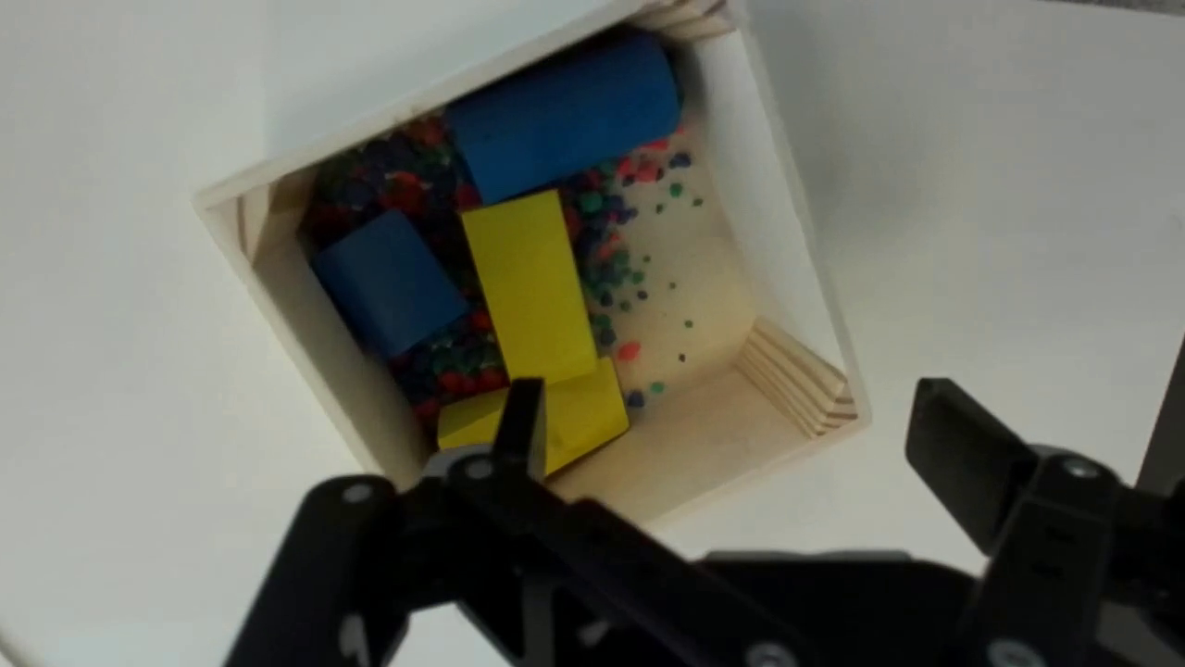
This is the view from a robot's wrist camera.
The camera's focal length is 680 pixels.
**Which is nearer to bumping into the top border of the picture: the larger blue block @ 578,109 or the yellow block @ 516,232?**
The larger blue block

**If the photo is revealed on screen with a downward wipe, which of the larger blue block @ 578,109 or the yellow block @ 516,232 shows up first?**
The larger blue block

